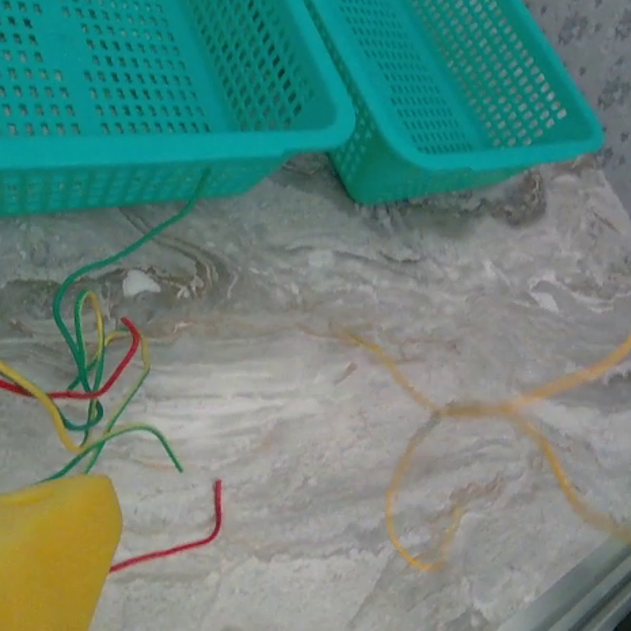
**by how far is the teal basket at column 90, row 94 above or below the gripper axis in the wrist cam image
[inches] Round it.**
up 2

**How far forward until the jaws are level with the teal basket at column 90, row 94 in inches? Round it.**
13

**left or right of the gripper, the teal basket at column 90, row 94?**
left

